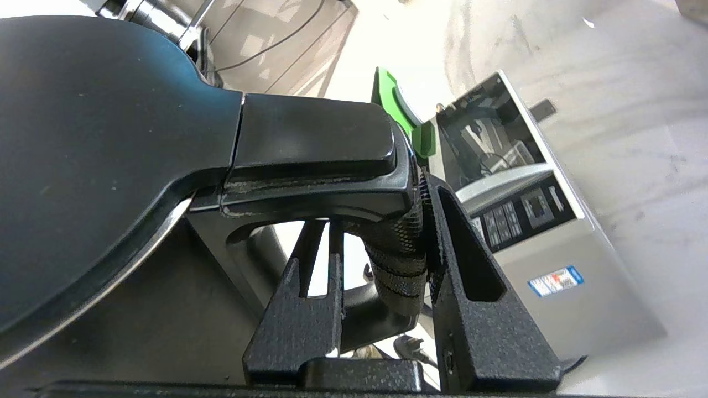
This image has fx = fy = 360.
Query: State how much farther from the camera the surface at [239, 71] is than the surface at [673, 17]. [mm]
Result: Approximately 482 mm
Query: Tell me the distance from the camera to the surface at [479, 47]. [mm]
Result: Approximately 1392 mm
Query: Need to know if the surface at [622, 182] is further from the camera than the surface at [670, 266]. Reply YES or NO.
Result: YES
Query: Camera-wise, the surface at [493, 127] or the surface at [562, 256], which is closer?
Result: The surface at [562, 256]
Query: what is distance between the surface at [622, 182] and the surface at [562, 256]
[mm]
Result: Approximately 511 mm
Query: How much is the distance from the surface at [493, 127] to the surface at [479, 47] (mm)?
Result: Approximately 905 mm
